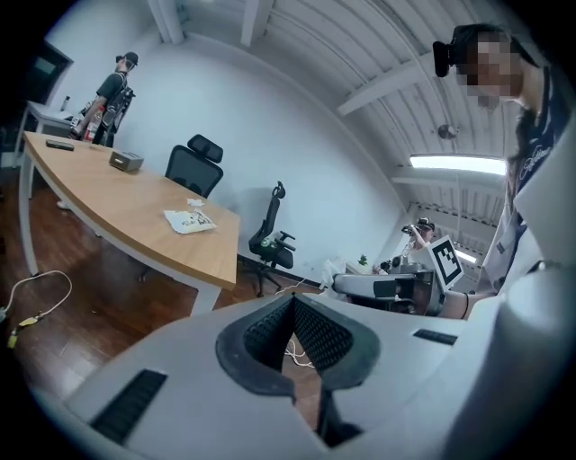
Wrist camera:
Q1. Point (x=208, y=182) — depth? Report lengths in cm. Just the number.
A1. 118.5

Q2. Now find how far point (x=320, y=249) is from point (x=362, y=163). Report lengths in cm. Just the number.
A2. 175.6

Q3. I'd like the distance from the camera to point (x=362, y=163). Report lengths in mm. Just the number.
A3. 2178

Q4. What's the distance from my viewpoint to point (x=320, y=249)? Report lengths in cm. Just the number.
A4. 237.0

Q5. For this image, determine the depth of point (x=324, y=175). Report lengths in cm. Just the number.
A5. 201.8

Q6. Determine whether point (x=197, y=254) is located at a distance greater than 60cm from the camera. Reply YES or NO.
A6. NO.

